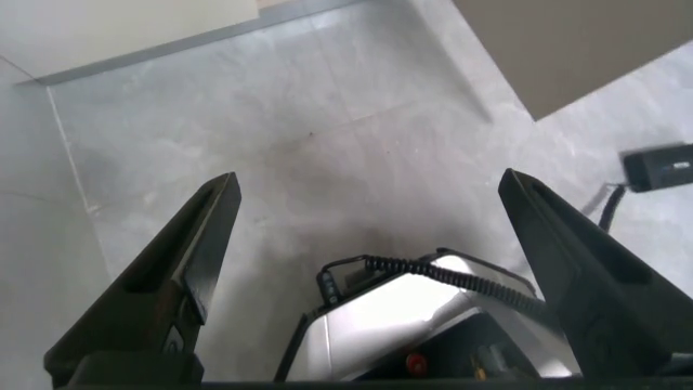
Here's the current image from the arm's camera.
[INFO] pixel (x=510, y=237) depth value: 77.3 cm
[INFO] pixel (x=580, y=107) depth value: 85.3 cm
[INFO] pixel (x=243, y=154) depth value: 72.4 cm
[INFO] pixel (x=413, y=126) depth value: 78.5 cm
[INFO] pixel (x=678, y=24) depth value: 43.4 cm
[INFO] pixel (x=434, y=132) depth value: 79.1 cm
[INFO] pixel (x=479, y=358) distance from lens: 48.4 cm
